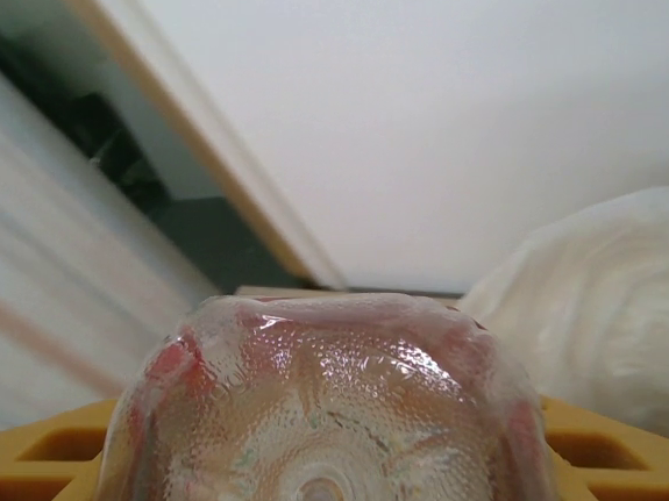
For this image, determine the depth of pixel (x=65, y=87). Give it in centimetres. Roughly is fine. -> about 314 cm
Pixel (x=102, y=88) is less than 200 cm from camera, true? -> no
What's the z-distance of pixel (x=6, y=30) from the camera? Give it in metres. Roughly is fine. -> about 2.88 m
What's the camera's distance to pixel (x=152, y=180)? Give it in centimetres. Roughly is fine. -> about 378 cm
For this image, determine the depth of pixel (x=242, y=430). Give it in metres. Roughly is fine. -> about 0.07 m
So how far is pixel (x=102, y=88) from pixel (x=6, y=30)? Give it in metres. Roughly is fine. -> about 0.68 m
